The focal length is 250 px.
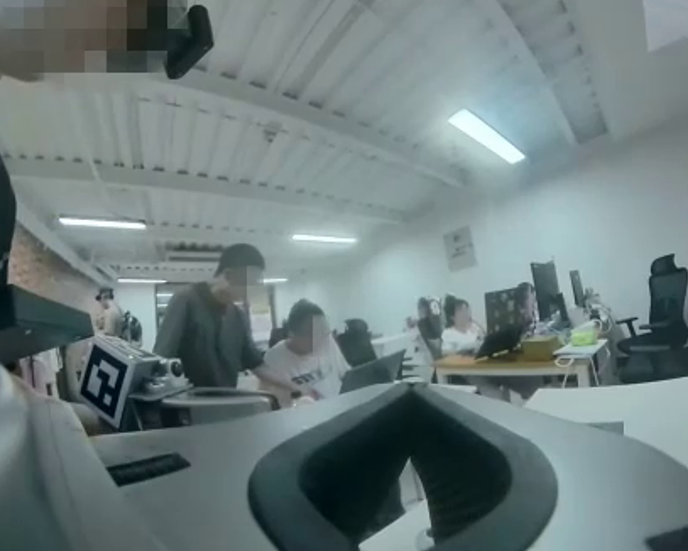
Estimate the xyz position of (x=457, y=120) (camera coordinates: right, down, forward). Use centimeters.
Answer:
(94.9, -139.5, 188.6)

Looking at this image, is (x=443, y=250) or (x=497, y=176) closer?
(x=497, y=176)

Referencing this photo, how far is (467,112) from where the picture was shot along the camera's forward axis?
1.771 m

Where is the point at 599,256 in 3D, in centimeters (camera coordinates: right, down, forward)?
(325.6, -20.2, 225.8)

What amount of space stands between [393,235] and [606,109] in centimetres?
431.8

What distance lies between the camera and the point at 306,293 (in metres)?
6.395

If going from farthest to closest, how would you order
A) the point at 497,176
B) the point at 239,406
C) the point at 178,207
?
the point at 178,207
the point at 497,176
the point at 239,406

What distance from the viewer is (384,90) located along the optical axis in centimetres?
217.2

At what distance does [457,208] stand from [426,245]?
35.97 inches

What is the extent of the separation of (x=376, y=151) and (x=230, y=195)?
7.197 ft

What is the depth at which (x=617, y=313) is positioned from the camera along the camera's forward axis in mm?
2048

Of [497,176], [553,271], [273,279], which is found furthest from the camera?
[273,279]

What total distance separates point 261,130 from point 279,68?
34.66 inches

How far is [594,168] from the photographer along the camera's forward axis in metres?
2.236

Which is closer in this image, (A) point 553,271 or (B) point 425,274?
(A) point 553,271

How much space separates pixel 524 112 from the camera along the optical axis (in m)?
2.231

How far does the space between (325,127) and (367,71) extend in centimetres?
70.1

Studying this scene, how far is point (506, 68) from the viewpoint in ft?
5.541

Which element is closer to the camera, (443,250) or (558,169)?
(558,169)

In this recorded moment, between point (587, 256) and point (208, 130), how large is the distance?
16.208ft

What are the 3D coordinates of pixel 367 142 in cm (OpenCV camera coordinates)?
(21.5, -150.5, 270.3)

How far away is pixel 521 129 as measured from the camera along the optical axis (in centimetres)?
253.3

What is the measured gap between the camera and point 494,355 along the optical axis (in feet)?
5.485
